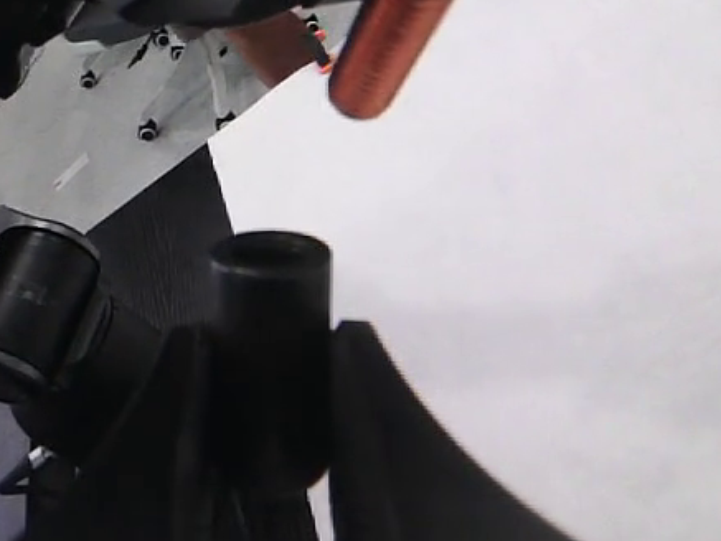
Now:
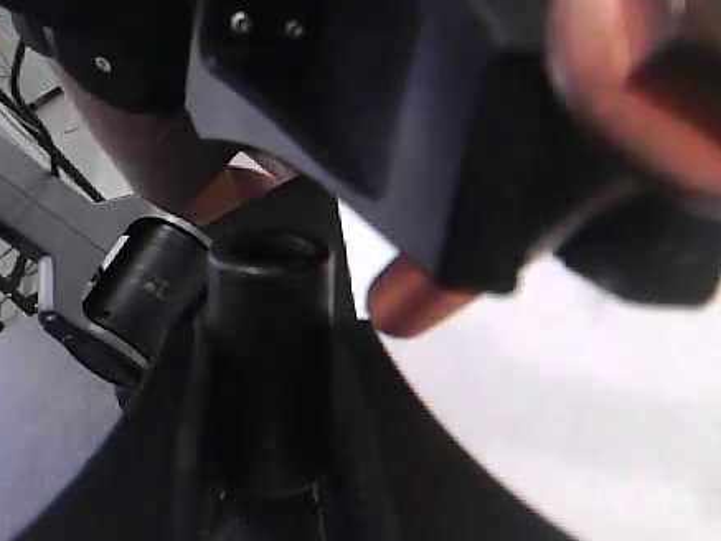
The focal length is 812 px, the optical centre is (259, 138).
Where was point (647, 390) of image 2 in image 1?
[516, 311]
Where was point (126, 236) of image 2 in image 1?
out of view
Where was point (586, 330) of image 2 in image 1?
[457, 266]
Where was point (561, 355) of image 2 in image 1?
[438, 293]
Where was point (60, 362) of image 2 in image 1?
out of view
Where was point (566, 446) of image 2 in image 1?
[451, 377]
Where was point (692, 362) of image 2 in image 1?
[552, 278]
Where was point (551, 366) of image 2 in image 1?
[430, 306]
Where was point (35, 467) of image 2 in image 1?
out of view
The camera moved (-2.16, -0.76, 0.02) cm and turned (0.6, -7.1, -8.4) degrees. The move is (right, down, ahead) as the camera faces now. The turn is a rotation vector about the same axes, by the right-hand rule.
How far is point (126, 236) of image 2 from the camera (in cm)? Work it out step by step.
Match in image 1: out of view, so can't triangulate
Depth ≈ 49.1 cm
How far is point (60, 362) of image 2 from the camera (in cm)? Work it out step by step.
Match in image 1: out of view, so can't triangulate
Depth ≈ 78.0 cm
